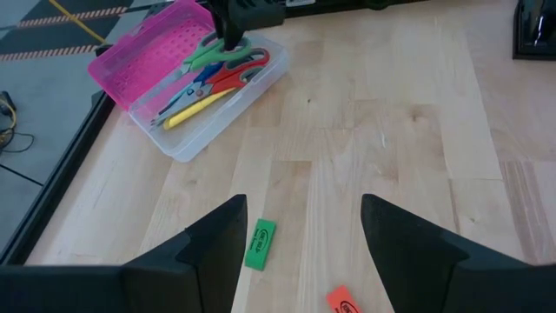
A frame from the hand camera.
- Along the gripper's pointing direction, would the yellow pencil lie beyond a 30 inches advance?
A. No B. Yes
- A
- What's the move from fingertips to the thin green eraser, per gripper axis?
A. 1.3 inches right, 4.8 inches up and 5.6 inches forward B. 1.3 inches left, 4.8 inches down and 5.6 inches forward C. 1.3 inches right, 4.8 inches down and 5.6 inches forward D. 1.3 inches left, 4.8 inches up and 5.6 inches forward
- B
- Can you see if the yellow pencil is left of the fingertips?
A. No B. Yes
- B
